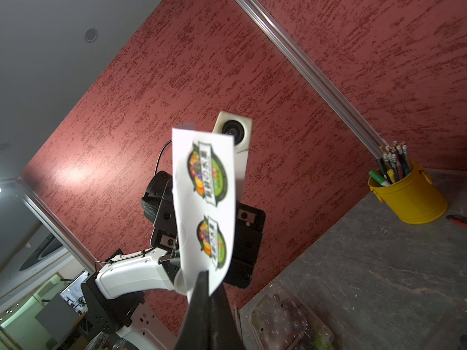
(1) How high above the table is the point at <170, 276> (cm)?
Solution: 37.2 centimeters.
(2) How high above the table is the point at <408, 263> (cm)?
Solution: 0.0 centimeters.
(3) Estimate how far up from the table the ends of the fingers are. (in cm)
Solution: 40.5 centimeters.
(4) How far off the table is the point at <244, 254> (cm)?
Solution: 35.9 centimeters.
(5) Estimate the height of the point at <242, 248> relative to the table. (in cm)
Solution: 36.4 centimeters.
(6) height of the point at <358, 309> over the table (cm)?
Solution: 0.0 centimeters.
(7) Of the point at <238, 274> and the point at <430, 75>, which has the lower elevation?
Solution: The point at <430, 75>.
